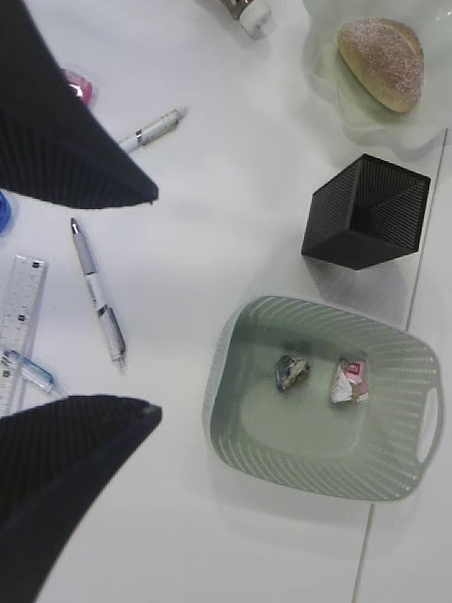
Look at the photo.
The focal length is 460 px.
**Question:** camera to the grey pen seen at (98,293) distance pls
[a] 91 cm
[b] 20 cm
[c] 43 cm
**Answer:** [c] 43 cm

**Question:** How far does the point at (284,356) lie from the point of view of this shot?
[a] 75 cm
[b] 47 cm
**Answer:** [b] 47 cm

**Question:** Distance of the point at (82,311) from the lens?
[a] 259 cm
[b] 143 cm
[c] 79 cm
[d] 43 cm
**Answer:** [d] 43 cm

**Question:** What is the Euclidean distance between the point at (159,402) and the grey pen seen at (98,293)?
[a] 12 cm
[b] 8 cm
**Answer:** [a] 12 cm

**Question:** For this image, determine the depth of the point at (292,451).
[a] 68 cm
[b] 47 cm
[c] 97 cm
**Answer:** [b] 47 cm

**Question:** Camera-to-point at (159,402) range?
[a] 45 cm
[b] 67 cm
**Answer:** [a] 45 cm

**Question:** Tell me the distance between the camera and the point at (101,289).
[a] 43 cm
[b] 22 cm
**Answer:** [a] 43 cm

